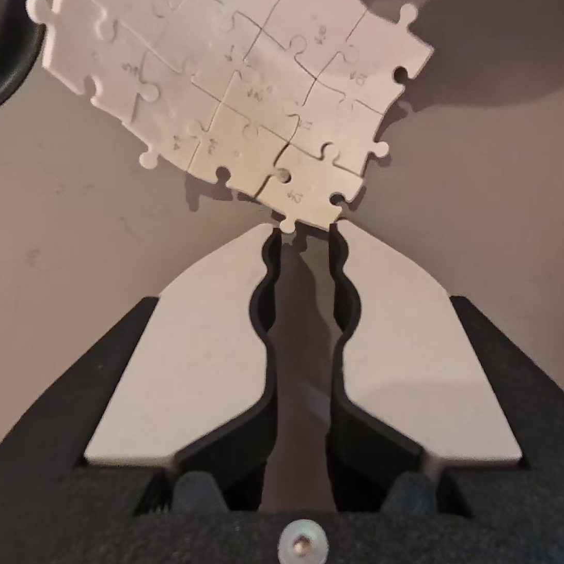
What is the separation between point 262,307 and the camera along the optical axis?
0.325 ft

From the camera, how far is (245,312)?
91mm

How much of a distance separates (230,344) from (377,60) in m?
0.113

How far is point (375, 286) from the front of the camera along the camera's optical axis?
0.097 metres

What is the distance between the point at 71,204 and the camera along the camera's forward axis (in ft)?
0.559

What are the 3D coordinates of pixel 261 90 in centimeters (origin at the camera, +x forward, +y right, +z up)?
(14.4, -0.6, 6.8)

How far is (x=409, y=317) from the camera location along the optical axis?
0.087m

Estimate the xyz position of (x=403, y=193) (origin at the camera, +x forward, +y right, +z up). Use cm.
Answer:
(14.8, 4.5, 3.3)

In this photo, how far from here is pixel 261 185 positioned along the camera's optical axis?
0.147 meters

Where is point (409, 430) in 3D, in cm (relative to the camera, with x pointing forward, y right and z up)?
(6.6, 2.1, -2.3)

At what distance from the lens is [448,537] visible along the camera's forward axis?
50 millimetres

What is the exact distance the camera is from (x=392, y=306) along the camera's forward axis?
0.297ft

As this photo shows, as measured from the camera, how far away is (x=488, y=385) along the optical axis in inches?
2.85
